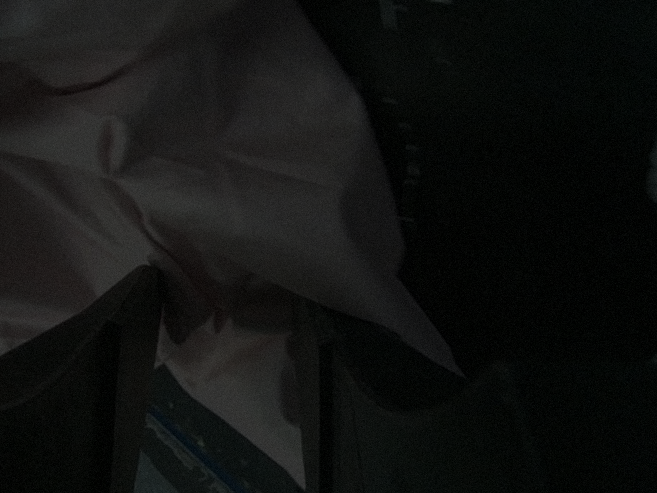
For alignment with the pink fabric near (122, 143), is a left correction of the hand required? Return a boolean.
True
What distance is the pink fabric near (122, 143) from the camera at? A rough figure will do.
4 in
